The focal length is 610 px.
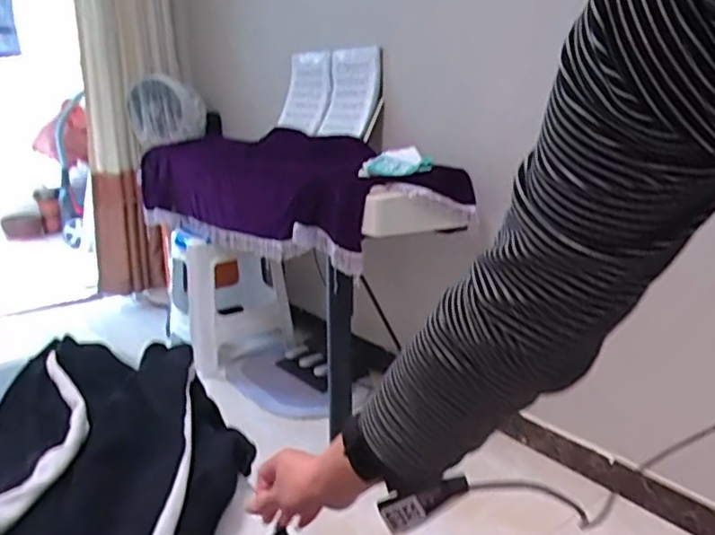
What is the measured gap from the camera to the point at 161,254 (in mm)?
2555

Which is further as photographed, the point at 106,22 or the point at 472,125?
the point at 106,22

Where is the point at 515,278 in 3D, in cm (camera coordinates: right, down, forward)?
(8.7, 0.6, 34.0)

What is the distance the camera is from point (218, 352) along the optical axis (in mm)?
2098

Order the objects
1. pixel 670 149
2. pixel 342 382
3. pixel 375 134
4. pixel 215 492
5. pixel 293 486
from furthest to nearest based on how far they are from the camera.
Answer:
pixel 375 134 > pixel 342 382 > pixel 215 492 > pixel 293 486 > pixel 670 149

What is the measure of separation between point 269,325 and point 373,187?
0.976 metres

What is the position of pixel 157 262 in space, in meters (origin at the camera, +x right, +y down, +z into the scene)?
(-0.838, -0.021, 2.574)

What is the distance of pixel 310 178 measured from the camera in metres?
1.722

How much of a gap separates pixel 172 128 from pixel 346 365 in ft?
4.363

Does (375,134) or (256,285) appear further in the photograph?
(256,285)

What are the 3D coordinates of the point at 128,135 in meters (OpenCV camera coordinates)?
(-0.942, -0.546, 2.528)

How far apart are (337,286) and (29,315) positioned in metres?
1.613

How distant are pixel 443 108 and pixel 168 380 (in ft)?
4.568

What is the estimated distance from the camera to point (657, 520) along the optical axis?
140.8 cm

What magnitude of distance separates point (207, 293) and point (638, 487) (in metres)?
1.379

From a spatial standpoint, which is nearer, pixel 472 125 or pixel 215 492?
pixel 215 492

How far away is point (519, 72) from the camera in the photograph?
6.387ft

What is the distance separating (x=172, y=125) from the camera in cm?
239.3

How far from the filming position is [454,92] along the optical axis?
76.33 inches

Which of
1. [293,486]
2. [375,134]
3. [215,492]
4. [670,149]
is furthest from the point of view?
[375,134]

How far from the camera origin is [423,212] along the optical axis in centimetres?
149.5

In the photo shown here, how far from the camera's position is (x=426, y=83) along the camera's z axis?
1.931 metres

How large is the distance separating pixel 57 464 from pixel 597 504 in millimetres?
1285
